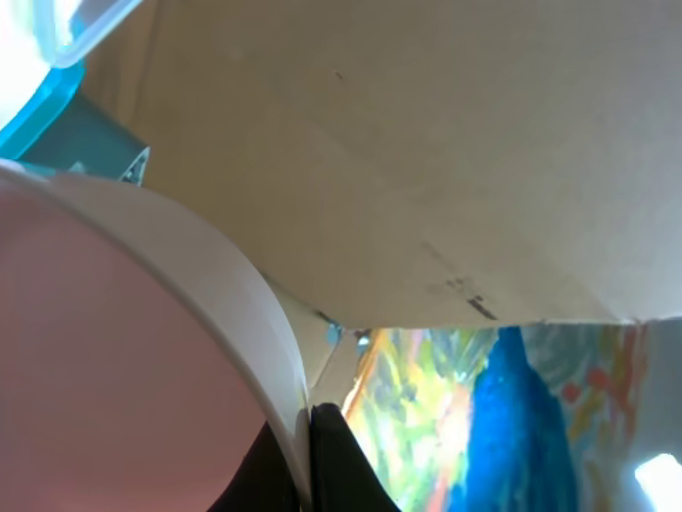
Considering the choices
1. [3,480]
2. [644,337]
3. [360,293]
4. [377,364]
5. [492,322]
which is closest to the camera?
[3,480]

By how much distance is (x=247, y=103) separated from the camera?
26.36 inches

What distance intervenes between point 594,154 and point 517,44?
14.1 centimetres

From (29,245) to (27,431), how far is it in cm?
5.5

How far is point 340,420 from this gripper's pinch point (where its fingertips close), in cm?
1.5

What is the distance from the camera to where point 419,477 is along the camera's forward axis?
146.4cm

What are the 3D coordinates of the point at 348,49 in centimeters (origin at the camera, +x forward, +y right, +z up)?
(51.1, 0.8, 22.8)

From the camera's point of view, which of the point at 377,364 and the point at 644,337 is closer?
the point at 377,364

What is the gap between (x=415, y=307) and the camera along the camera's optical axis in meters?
1.00

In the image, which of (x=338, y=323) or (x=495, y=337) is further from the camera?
(x=495, y=337)

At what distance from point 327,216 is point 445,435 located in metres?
1.03

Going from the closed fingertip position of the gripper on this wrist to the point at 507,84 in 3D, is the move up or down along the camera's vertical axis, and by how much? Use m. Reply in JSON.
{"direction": "up", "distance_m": 0.201}

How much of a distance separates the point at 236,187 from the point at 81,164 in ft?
1.41

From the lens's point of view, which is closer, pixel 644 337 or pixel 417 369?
pixel 417 369

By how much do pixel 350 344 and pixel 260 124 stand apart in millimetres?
872

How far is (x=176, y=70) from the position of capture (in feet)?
2.24

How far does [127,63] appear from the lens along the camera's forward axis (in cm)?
61.4

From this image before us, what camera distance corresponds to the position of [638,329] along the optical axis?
216.2cm

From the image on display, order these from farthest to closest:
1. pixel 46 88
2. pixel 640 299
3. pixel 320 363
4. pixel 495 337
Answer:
pixel 495 337, pixel 320 363, pixel 640 299, pixel 46 88

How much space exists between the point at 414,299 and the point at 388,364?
0.57 metres

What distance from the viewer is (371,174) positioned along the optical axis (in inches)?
26.60

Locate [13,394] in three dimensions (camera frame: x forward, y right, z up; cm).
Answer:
(11.9, -8.9, -3.8)

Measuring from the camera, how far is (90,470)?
12.4 cm

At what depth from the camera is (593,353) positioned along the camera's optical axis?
1.98 metres

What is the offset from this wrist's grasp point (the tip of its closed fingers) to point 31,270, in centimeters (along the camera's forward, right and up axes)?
(1.4, -6.9, 3.0)

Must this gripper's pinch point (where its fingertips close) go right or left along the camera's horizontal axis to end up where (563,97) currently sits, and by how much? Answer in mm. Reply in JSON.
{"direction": "right", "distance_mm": 216}

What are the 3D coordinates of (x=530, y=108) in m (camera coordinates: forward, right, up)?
(0.472, 0.187, 0.146)
